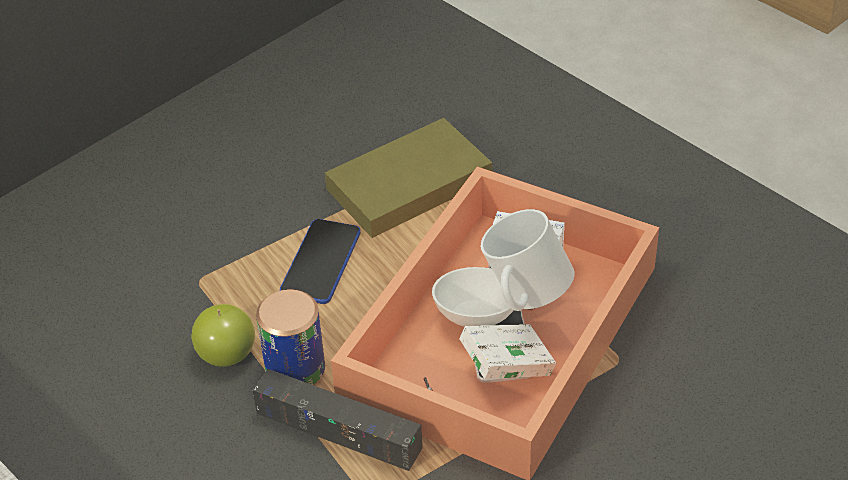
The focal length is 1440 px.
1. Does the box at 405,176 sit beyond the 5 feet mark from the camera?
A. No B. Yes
B
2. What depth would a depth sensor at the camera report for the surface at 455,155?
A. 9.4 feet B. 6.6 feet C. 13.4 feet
B
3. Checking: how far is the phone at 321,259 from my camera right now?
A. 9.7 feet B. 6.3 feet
B
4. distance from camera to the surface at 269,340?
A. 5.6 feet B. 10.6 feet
A
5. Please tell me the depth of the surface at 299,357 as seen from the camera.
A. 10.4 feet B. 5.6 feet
B
